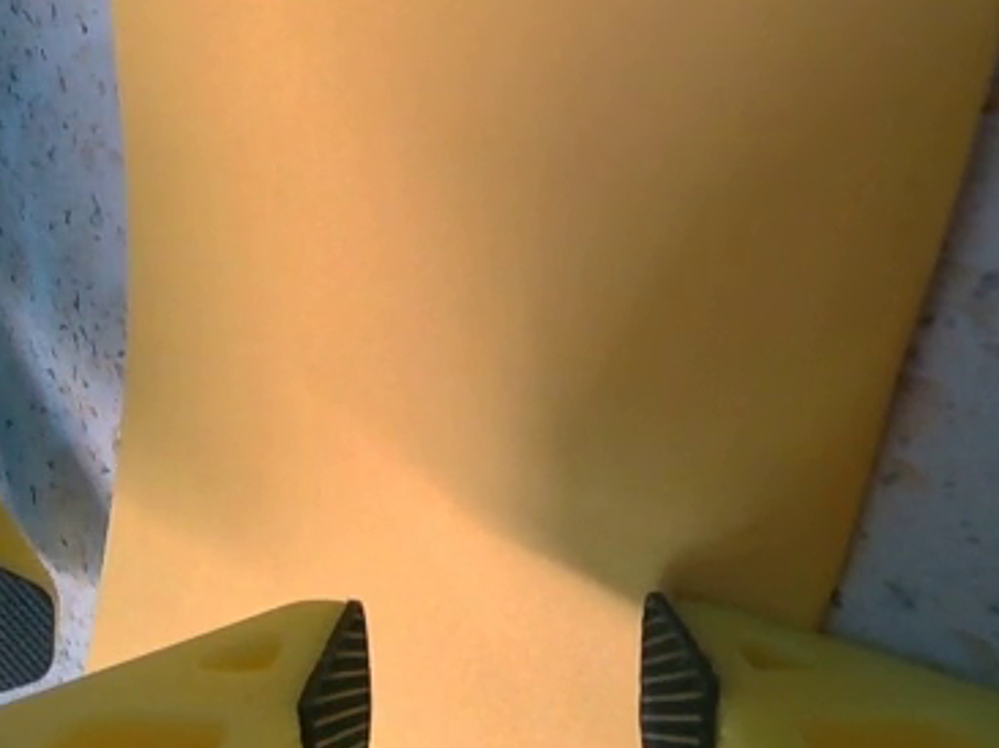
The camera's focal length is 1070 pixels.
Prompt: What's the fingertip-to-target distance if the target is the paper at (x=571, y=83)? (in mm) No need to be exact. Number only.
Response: 49

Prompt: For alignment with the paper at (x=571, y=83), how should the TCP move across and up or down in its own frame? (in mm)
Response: right by 5, then up by 47

